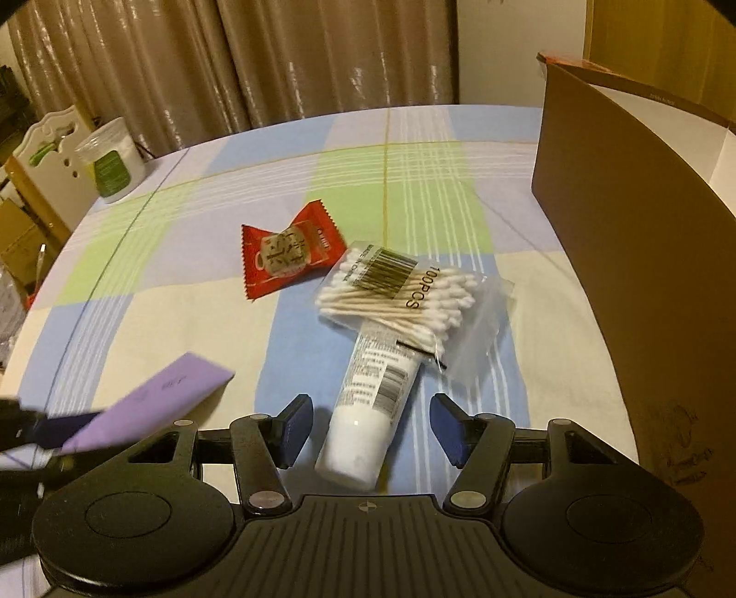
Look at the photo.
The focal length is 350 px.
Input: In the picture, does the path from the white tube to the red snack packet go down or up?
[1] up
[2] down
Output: 1
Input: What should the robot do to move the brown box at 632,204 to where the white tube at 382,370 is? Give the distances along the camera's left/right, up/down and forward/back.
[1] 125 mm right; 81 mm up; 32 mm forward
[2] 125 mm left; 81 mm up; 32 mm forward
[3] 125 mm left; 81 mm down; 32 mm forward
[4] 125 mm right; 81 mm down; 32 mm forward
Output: 3
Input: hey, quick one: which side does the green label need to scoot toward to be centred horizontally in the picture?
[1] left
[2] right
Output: 2
